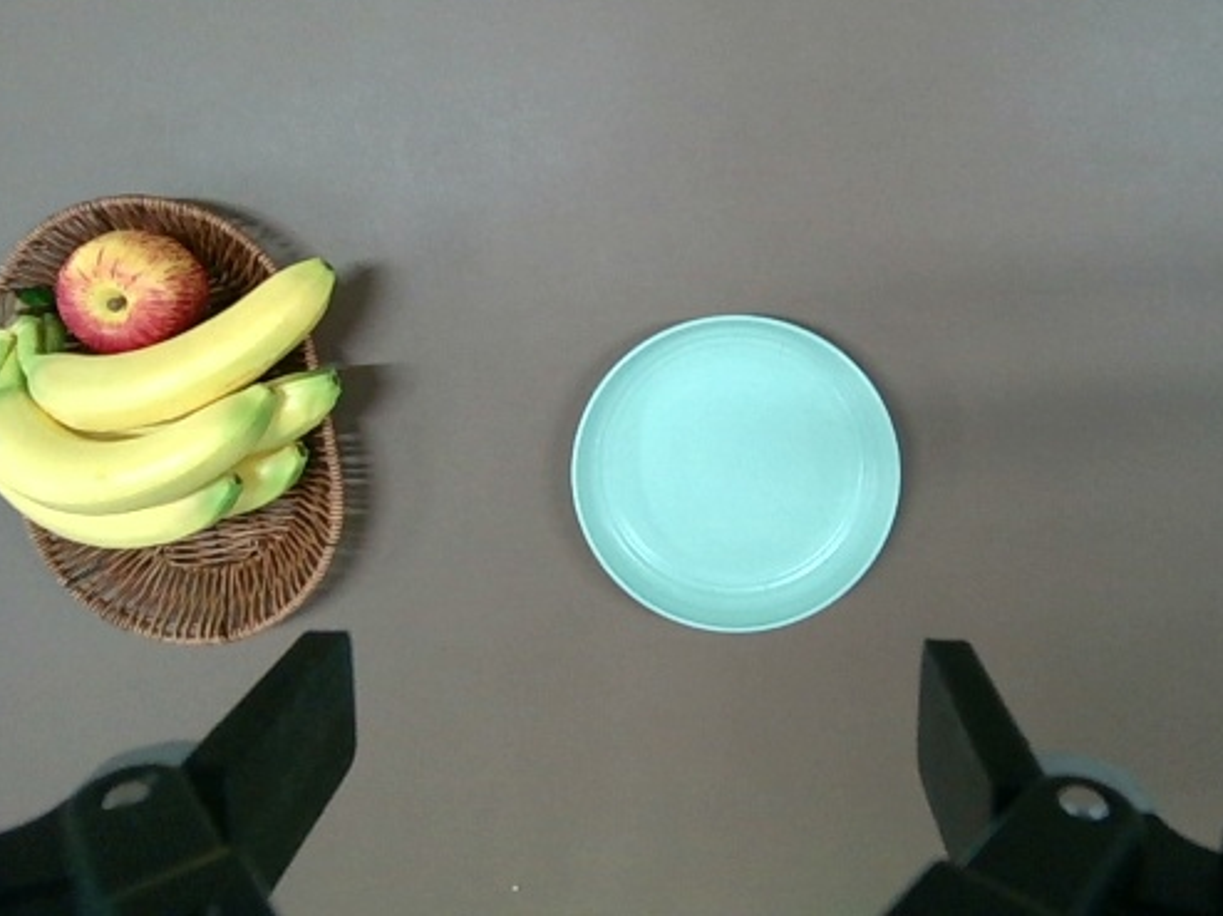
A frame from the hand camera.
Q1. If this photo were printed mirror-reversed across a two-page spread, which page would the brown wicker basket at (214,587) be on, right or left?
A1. right

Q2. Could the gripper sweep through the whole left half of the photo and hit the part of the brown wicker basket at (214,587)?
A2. yes

